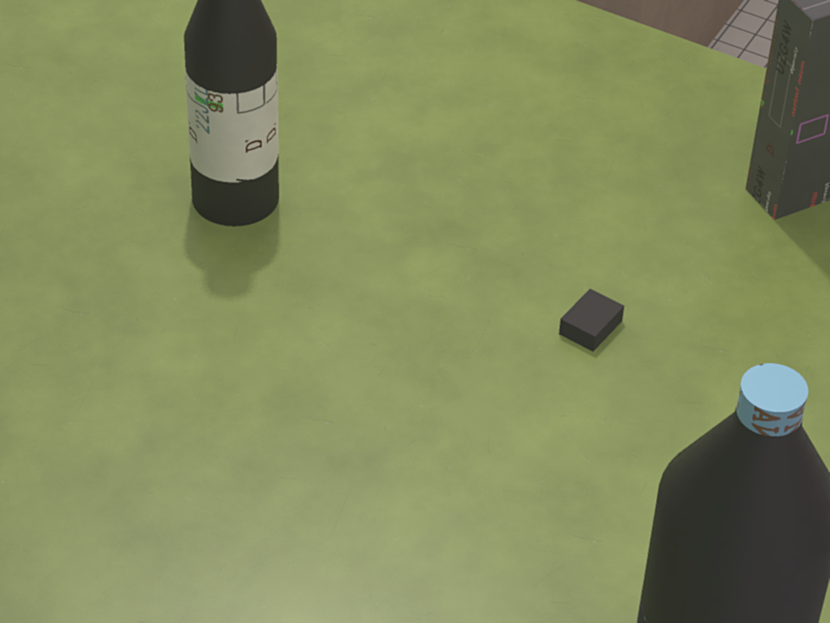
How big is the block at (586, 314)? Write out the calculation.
Physical size ≈ 3.0 cm
Edge pixels: (574, 303), (607, 335)
Size in the image = √((607 - 574)² + (335 - 303)²) = 46 px
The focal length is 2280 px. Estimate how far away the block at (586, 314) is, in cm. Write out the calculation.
Distance = focal length · physical size / size in the image = 2280 · 3.0 / 46 = 148.7 cm
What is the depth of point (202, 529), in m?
1.353
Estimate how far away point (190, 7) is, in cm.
171.6
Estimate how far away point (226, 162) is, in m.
1.504
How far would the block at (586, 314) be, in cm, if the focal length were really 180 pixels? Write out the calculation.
Distance = focal length · physical size / size in the image = 180 · 3.0 / 46 = 11.7 cm
